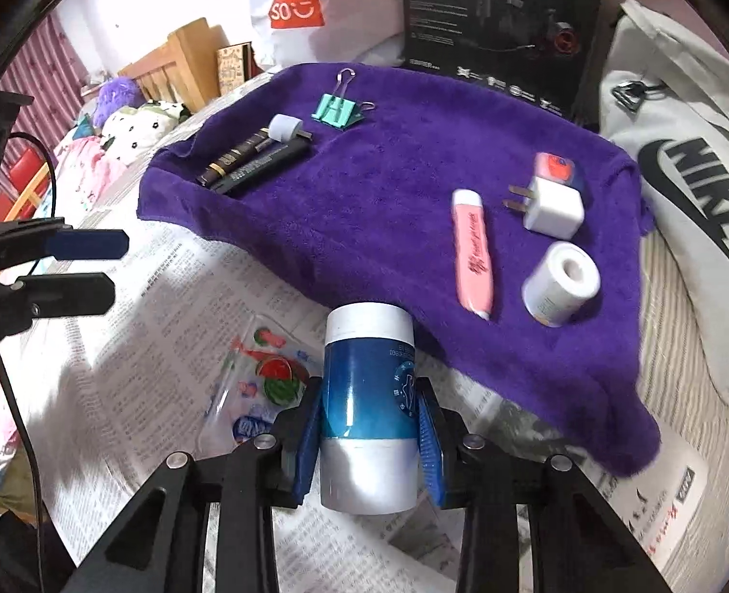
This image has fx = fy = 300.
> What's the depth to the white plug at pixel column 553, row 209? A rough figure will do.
13 cm.
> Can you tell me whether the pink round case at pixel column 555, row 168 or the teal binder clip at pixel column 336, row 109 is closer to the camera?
The pink round case.
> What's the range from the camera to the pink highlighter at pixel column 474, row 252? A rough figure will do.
14 cm.
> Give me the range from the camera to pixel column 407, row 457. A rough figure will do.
8 cm.
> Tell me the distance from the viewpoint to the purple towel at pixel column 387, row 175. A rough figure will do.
18 cm.
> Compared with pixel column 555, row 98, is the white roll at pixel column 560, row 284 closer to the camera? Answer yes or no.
Yes.
